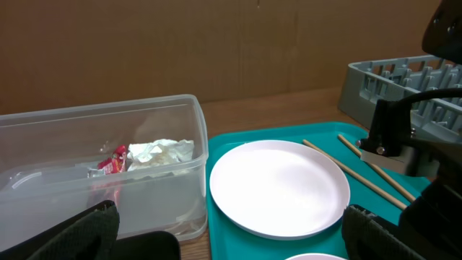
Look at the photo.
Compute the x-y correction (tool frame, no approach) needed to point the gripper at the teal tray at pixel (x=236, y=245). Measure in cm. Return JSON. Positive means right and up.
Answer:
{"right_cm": 0.6, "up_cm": -16.1}
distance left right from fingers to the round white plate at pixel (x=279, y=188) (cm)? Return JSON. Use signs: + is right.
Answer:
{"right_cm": 6.8}
